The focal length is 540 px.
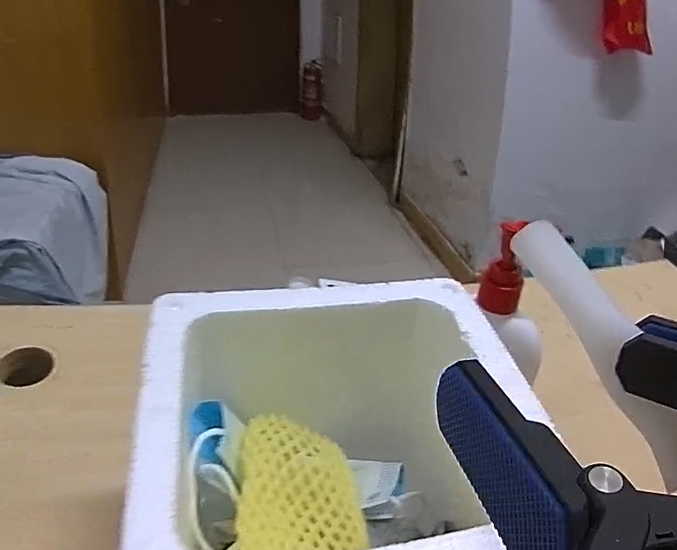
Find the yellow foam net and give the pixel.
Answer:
(300, 494)

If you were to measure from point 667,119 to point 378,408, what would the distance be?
2.10 m

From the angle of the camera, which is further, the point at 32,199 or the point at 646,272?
the point at 32,199

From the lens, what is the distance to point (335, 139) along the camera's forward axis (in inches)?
140.80

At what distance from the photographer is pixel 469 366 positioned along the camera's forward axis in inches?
4.46

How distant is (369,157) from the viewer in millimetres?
3211

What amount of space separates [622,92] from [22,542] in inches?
81.51

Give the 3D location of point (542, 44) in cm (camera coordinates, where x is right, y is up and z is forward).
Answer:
(69.8, 70.4, 153.7)

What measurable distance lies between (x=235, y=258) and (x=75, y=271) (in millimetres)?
830

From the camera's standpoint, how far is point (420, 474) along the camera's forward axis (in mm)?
305

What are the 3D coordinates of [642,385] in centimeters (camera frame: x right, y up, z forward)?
(9.8, -3.7, 14.7)

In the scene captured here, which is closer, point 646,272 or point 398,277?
point 646,272

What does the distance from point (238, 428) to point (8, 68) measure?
1513 mm

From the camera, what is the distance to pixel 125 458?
0.37m

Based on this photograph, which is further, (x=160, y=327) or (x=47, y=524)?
(x=47, y=524)

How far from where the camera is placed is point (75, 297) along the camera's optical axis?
1.28 metres

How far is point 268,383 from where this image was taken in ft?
0.99

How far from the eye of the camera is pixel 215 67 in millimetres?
3774
